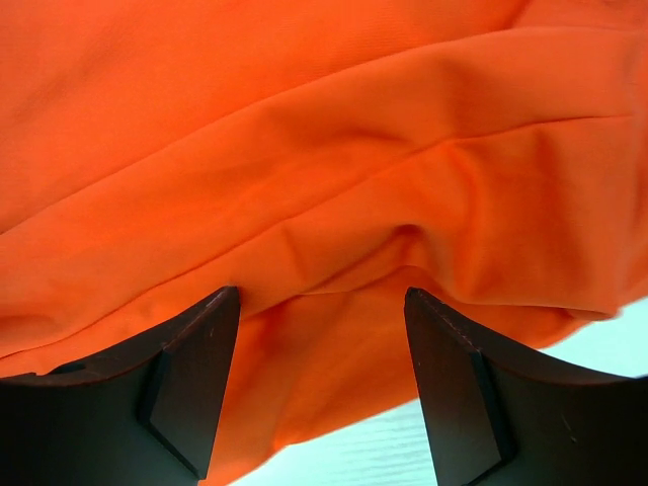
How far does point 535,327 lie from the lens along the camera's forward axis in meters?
0.195

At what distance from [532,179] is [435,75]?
6.2cm

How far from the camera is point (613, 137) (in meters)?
0.167

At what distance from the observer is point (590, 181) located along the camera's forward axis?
0.167 m

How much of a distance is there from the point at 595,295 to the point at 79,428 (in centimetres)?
19.4

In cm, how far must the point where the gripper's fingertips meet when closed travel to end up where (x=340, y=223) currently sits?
3.1

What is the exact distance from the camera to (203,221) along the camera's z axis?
6.50 inches

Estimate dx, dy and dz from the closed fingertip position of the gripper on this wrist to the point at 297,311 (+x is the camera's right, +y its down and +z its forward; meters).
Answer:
(-0.010, 0.010, 0.027)

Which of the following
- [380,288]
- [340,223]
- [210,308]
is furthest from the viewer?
[380,288]

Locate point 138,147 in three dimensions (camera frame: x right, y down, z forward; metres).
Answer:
(-0.076, -0.039, 0.165)

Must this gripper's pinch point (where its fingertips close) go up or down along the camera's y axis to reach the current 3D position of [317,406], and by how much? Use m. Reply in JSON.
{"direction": "down", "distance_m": 0.057}

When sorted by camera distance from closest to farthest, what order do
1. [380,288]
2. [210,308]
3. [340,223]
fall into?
[210,308], [340,223], [380,288]

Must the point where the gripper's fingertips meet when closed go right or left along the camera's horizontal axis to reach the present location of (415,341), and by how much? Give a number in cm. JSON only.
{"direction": "right", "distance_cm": 3.2}

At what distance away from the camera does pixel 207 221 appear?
165 mm

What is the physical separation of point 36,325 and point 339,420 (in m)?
0.139

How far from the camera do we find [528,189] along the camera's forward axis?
171mm

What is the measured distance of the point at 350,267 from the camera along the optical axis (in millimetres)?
171

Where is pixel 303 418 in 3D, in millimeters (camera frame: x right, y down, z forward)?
(-8, 83, 187)

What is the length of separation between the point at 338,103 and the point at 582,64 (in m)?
0.102

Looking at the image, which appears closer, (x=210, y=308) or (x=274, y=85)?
(x=210, y=308)

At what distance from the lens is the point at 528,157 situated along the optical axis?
16.8cm

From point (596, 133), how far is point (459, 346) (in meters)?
0.133

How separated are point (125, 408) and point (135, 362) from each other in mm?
12

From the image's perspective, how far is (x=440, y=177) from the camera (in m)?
0.167

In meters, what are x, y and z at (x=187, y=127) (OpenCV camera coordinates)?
(-0.055, -0.047, 0.165)
